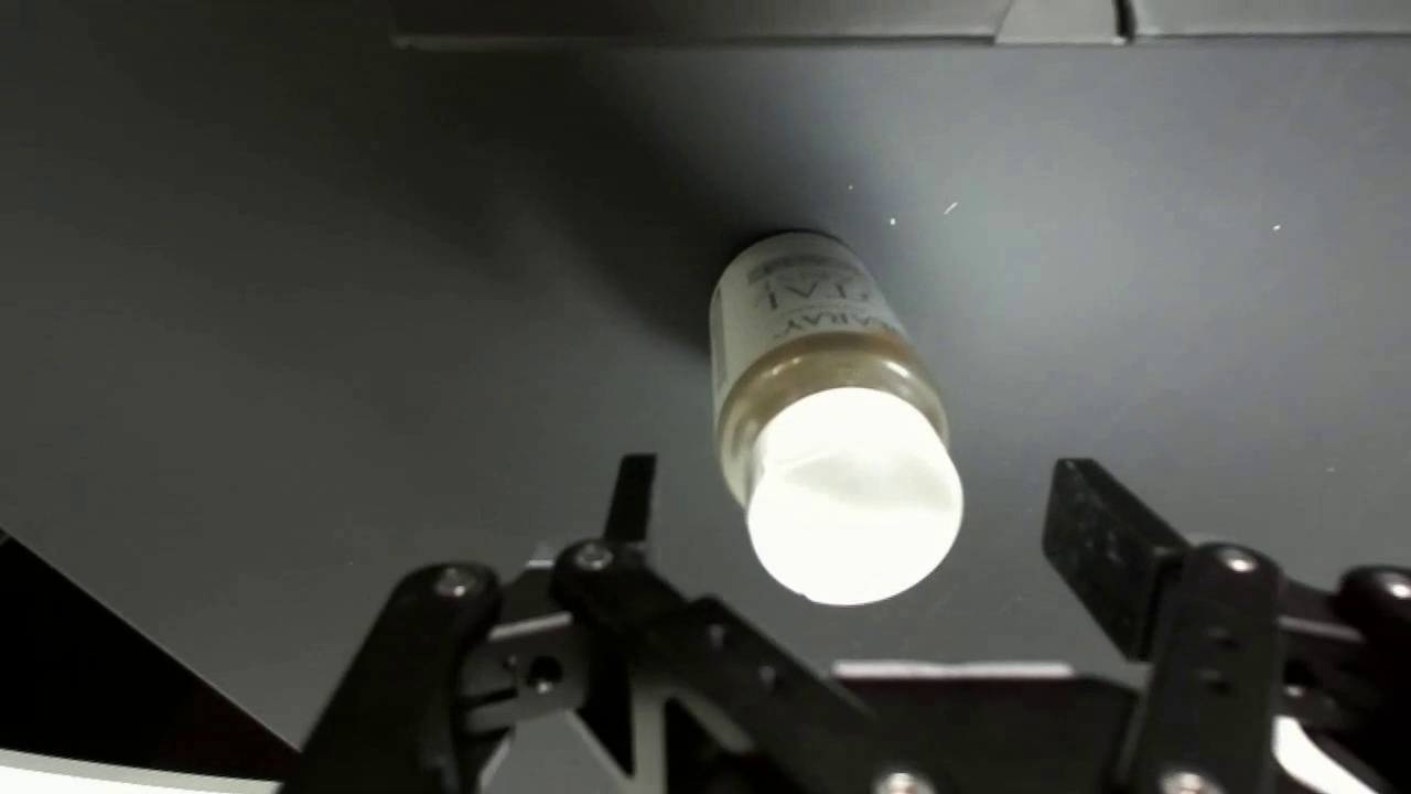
Query: Measure the width of the bottle from the image. Measure in mm. Tell me briefly.
Result: I'd put it at 46 millimeters.
